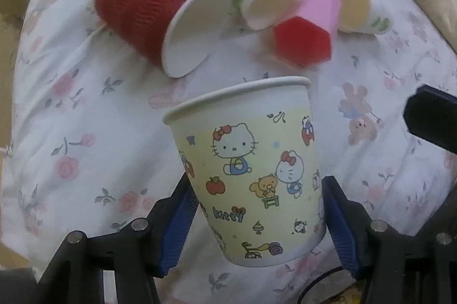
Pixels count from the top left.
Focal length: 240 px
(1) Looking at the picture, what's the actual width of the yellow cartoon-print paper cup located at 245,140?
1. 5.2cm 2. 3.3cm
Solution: 1
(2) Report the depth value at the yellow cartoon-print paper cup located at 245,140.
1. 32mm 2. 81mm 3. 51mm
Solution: 2
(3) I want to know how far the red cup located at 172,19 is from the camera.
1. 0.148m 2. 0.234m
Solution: 1
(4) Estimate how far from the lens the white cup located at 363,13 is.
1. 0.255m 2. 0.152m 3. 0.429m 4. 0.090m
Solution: 1
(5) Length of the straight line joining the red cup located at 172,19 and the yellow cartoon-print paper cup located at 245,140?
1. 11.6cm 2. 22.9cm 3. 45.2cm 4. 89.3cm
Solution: 1
